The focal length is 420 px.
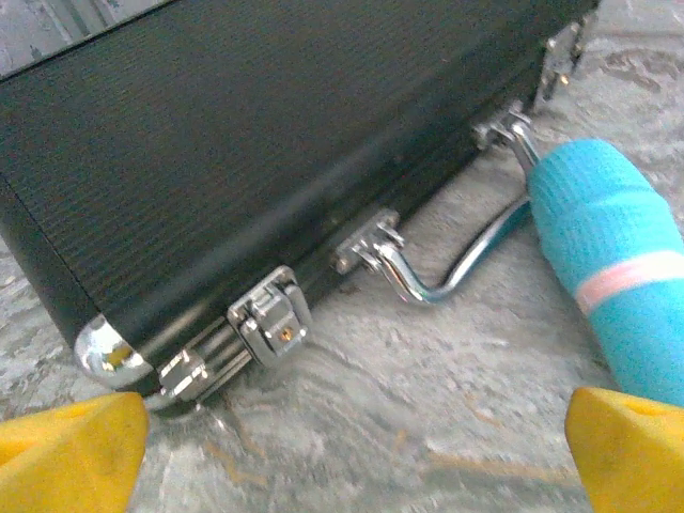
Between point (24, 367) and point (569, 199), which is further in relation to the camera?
point (24, 367)

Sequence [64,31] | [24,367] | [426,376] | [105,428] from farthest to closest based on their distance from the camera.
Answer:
[64,31] > [24,367] > [426,376] > [105,428]

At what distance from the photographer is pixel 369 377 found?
0.17m

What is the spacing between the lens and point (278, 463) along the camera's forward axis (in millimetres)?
153

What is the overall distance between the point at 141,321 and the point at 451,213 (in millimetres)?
150

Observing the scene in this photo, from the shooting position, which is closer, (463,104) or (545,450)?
(545,450)

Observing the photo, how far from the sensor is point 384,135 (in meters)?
0.16

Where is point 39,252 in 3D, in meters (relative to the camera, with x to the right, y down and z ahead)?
(-0.106, -0.002, 0.143)

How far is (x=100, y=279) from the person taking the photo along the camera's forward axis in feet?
0.42

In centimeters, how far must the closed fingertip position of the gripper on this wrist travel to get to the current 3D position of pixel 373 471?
6.8

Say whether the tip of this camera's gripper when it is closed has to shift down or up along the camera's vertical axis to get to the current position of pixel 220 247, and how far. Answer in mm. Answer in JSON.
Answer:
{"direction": "up", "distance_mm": 38}

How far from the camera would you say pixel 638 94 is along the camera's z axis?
0.819 ft

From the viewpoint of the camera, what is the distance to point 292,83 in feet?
0.59

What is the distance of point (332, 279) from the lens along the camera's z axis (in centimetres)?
17.4

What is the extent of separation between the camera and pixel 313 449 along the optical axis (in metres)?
0.15

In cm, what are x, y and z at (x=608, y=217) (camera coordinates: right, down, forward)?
(9.3, -1.4, 14.8)

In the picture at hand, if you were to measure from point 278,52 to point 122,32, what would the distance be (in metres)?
0.11

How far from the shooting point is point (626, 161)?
16.4cm

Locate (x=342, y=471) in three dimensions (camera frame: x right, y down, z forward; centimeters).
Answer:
(-0.2, 7.6, 14.8)

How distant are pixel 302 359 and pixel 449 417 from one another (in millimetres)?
62

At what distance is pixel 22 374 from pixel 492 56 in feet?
0.83

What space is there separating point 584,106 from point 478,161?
0.08 meters

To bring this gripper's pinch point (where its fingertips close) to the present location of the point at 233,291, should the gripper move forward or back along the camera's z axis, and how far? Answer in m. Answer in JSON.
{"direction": "forward", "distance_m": 0.041}

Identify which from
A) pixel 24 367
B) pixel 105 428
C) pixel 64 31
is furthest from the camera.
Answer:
pixel 64 31

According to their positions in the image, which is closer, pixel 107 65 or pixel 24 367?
pixel 24 367

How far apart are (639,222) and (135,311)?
16.7 cm

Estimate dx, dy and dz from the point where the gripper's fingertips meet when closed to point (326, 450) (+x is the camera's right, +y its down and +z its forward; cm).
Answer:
(-0.9, 3.6, 6.0)
